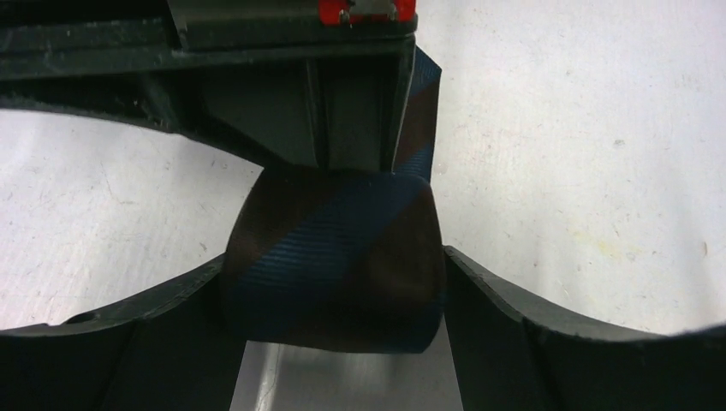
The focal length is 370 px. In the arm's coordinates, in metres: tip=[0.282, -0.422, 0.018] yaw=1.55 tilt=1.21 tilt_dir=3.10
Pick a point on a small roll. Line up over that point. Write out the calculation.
Small roll: pixel (334, 278)
Going straight down, the gripper lands at: (348, 252)
Offset right in the image ≈ -0.003 m
Offset up in the image ≈ -0.018 m
Image right, in the arm's axes = (cos(yaw), sin(yaw)) = (cos(1.55), sin(1.55)) = (0.021, 1.000)
Image up, in the arm's axes = (-sin(yaw), cos(yaw)) = (-1.000, 0.021)
Move = offset right × image right + offset up × image up = -0.003 × (0.021, 1.000) + (-0.018) × (-1.000, 0.021) = (0.018, -0.003) m
Target = tip + move = (0.282, -0.422) + (0.018, -0.003) = (0.300, -0.425) m
Distance to move = √(0.018² + (-0.003)²) = 0.018 m
Lined up before the move (within 0.02 m)? 0.018 < 0.02, so yes
